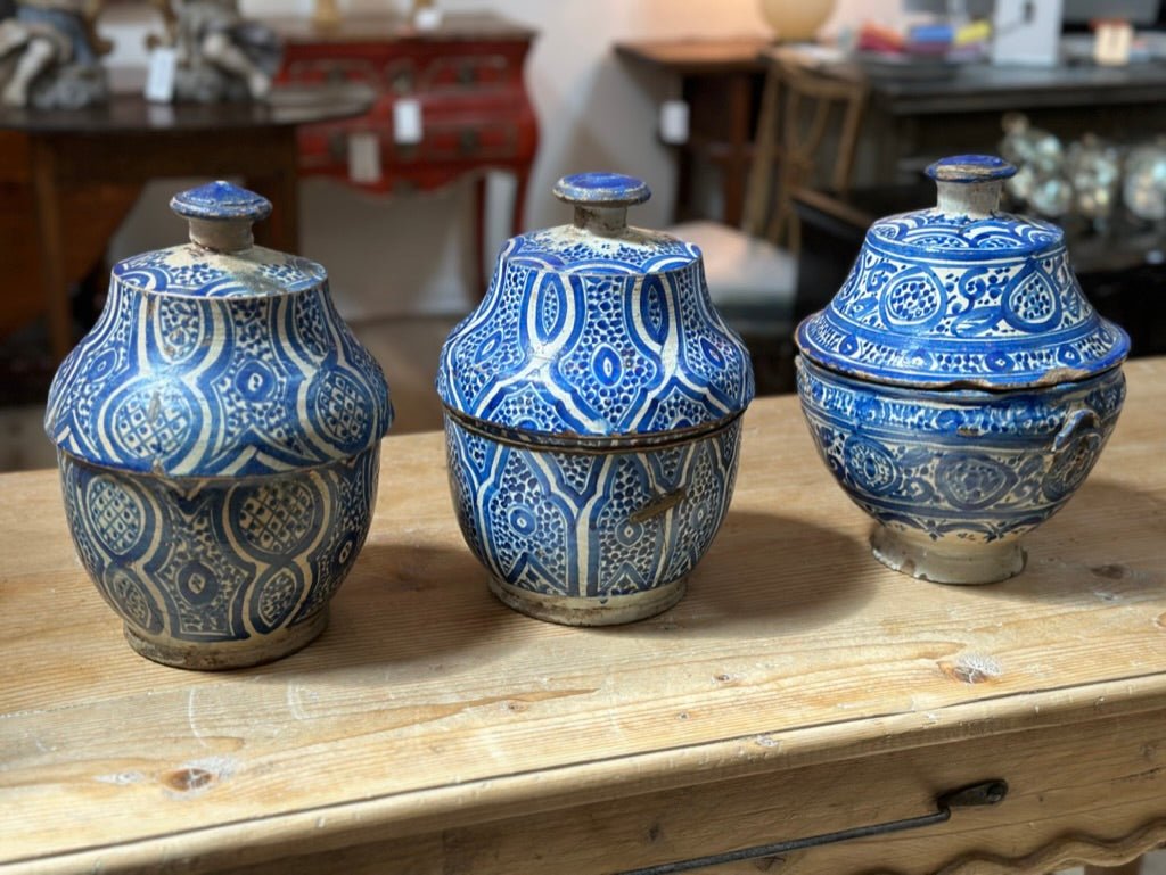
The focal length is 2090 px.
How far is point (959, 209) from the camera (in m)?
1.387
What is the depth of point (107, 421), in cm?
121.5
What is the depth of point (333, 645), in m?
1.355
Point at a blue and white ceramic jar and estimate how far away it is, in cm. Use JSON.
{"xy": [216, 442], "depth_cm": 120.8}
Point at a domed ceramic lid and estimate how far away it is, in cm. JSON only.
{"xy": [216, 358], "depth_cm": 122.2}
